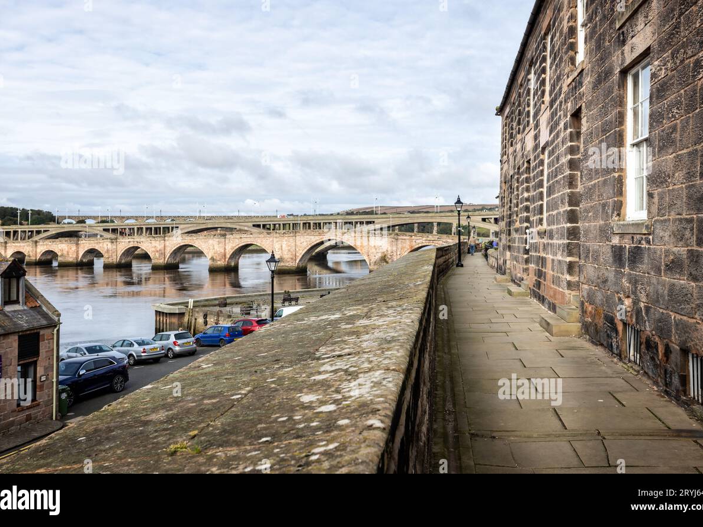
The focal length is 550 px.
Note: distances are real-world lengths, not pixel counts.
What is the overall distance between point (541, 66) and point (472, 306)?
16.7ft

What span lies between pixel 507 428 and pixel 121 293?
52.5 metres

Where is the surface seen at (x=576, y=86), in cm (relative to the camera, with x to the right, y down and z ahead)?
(329, -259, 801)

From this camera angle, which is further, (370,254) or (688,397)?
(370,254)

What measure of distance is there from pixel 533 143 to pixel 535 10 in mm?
2892

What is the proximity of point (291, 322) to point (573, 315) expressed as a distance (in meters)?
5.07

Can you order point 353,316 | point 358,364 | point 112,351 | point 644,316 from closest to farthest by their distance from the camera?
point 358,364, point 353,316, point 644,316, point 112,351

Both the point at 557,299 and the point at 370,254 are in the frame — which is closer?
the point at 557,299

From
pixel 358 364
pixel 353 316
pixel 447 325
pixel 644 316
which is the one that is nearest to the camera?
pixel 358 364

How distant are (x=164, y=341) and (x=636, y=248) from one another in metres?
23.6

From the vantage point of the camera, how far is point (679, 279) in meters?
4.43

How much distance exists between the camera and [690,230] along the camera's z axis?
13.9ft

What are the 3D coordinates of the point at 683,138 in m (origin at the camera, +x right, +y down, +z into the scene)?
(2.64, -1.00, 4.34)

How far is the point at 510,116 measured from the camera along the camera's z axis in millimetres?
18479

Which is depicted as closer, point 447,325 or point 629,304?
point 629,304

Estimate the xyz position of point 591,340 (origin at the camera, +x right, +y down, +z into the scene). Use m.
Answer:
(3.07, 0.99, 6.99)

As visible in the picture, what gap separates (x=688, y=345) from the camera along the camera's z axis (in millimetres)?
4286

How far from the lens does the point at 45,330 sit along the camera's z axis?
1735cm

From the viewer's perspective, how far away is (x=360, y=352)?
2.63 metres

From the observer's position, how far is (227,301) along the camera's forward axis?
122 ft

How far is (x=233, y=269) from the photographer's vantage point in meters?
73.8

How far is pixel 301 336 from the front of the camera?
354cm
